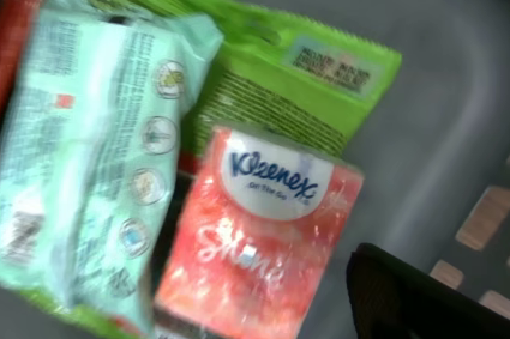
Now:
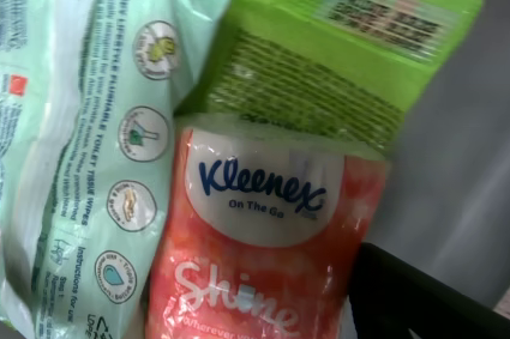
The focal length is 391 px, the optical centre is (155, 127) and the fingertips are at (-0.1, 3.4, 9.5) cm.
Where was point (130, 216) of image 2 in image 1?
[147, 193]
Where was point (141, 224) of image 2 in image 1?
[154, 199]
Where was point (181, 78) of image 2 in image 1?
[186, 99]
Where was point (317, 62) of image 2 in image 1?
[281, 96]
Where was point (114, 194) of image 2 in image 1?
[137, 178]
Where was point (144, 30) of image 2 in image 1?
[162, 66]
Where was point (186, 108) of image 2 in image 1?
[186, 121]
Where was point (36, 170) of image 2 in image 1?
[78, 162]
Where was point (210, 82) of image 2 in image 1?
[201, 105]
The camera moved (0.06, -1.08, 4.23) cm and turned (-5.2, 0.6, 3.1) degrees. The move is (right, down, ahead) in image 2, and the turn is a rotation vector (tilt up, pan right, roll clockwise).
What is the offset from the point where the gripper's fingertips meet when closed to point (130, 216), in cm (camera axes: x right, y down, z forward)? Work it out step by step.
In image 1: (147, 193)
Lens distortion: small
Corrected for the turn = (147, 193) rotated by (5.2, -0.6, -3.1) degrees = (146, 157)
Disparity in y = 157 − 216 = -59 px
Pixels from centre = 157 − 127 = 30 px
Depth = (focal length × move down − pixels from centre × move ahead) ÷ disparity = (391 × (-1.08) − 30 × 4.23) ÷ (-59) = (-422.28 − 126.9) ÷ (-59) = -549.18 ÷ (-59) = 9.3 cm
Right of the camera = (x − centre x) × depth ÷ focal length = (130 − 155) × 9.3 ÷ 391 = -0.6 cm
Down from the camera = (y − centre y) × depth ÷ focal length = (216 − 127) × 9.3 ÷ 391 = 2.1 cm
From the fingertips = (right, down, depth) − fingertips = (-0.6, 2.1, 9.3) − (-0.1, 3.4, 9.5) = (-0.5, -1.3, -0.2) cm
If I closed now, would that point be between the fingertips? maybe
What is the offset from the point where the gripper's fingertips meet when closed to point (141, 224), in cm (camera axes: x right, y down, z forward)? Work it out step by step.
In image 1: (154, 199)
Lens distortion: small
Corrected for the turn = (154, 199) rotated by (5.2, -0.6, -3.1) degrees = (153, 163)
Disparity in y = 163 − 224 = -61 px
Pixels from centre = 163 − 127 = 36 px
Depth = (focal length × move down − pixels from centre × move ahead) ÷ disparity = (391 × (-1.08) − 36 × 4.23) ÷ (-61) = (-422.28 − 152.28) ÷ (-61) = -574.56 ÷ (-61) = 9.4 cm
Right of the camera = (x − centre x) × depth ÷ focal length = (141 − 155) × 9.4 ÷ 391 = -0.3 cm
Down from the camera = (y − centre y) × depth ÷ focal length = (224 − 127) × 9.4 ÷ 391 = 2.3 cm
From the fingertips = (right, down, depth) − fingertips = (-0.3, 2.3, 9.4) − (-0.1, 3.4, 9.5) = (-0.2, -1.1, -0.1) cm
If I closed now, would that point be between the fingertips? yes
